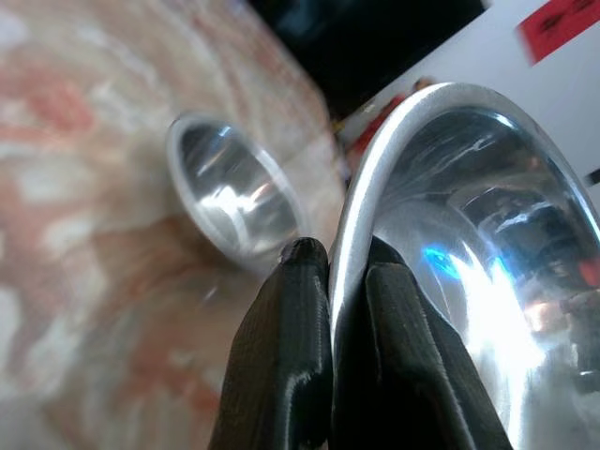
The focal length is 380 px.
Input: The surface at [95, 203] and the small steel bowl @ [229, 187]: which one is nearer to the camera?
Output: The surface at [95, 203]
Input: From the camera's point of view, is the surface at [247, 202] or the surface at [187, 319] farther away?
Output: The surface at [247, 202]
Input: Distance from the small steel bowl @ [229, 187] to the surface at [187, 319]?
Output: About 4.1 inches
Input: Roughly how far is the surface at [67, 419] from the surface at [395, 151] in the actual scene?
Output: About 5.9 inches
